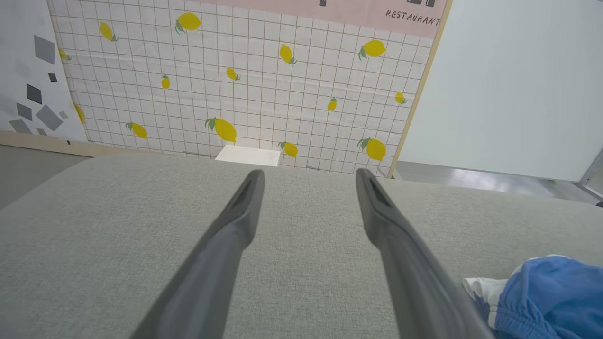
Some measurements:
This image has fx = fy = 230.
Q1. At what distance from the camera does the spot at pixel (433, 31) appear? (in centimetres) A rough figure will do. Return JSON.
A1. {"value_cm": 70}

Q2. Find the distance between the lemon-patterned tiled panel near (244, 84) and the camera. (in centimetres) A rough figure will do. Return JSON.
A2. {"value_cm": 78}

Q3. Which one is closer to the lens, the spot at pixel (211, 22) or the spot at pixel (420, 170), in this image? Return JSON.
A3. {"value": "spot at pixel (211, 22)"}

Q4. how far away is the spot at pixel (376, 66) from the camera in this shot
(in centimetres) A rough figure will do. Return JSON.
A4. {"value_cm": 75}

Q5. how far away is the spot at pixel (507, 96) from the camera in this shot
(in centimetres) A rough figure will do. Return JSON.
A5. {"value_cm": 94}

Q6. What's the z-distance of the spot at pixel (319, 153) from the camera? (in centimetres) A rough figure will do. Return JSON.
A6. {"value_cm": 92}

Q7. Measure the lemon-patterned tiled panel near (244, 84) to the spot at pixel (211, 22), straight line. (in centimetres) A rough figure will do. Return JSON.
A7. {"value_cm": 20}

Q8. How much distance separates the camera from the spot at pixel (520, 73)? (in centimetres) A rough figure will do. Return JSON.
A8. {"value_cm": 90}

